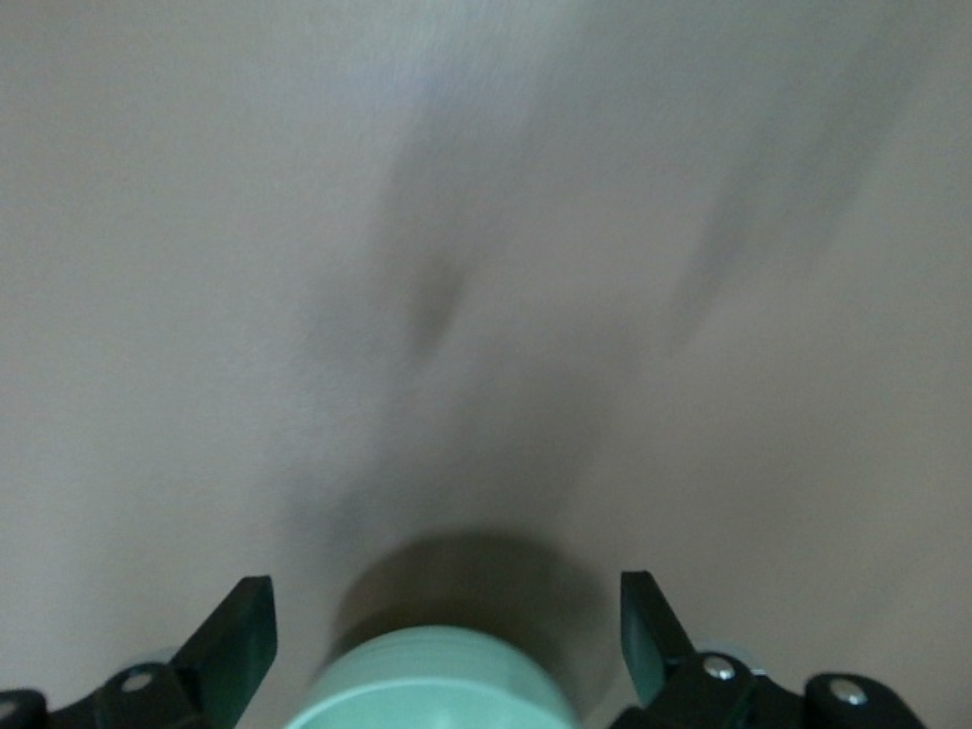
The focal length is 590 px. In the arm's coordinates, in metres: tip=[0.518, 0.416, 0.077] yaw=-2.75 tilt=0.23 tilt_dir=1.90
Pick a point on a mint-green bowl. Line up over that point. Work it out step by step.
Mint-green bowl: at (433, 676)
Going straight down, the gripper lands at: (463, 453)
Gap right in the image ≈ -0.010 m
Gap up in the image ≈ -0.067 m
Image right, in the arm's axes = (cos(yaw), sin(yaw)) = (cos(-2.75), sin(-2.75)) = (-0.924, -0.382)
Image up, in the arm's axes = (-sin(yaw), cos(yaw)) = (0.382, -0.924)
Move = gap right × image right + gap up × image up = -0.010 × (-0.924, -0.382) + (-0.067) × (0.382, -0.924) = (-0.016, 0.066) m
Target = tip + move = (0.518, 0.416) + (-0.016, 0.066) = (0.502, 0.482) m
Distance to move = √((-0.016)² + 0.066²) = 0.068 m
Already lined up (within 0.02 m)? 0.068 ≥ 0.02, so no
